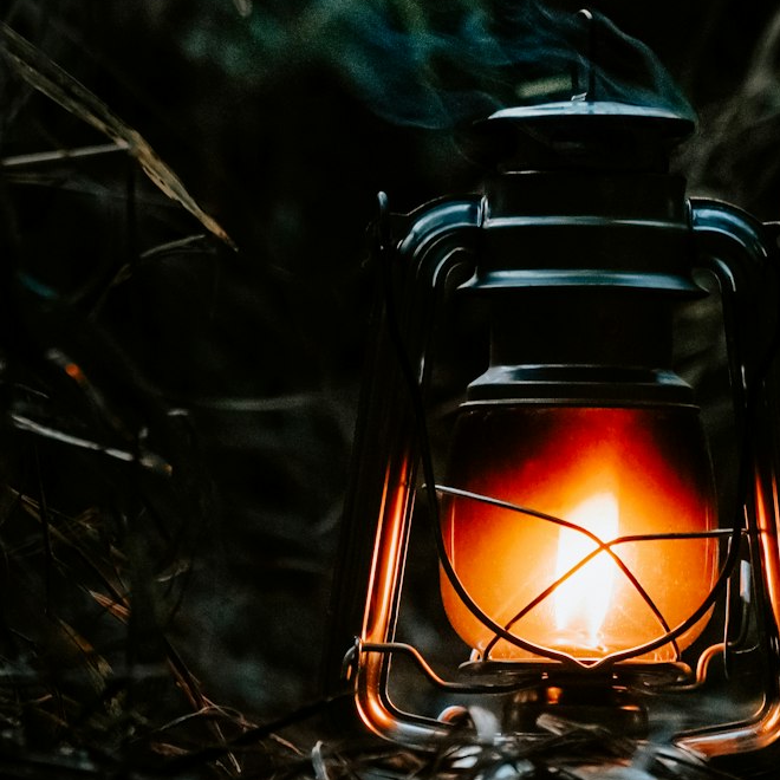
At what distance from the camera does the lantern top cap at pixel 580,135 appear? 931mm.
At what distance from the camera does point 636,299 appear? 938mm.
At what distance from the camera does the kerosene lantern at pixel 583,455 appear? 912mm.
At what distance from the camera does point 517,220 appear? 929mm.
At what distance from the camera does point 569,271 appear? 921mm.
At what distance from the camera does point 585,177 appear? 931mm.
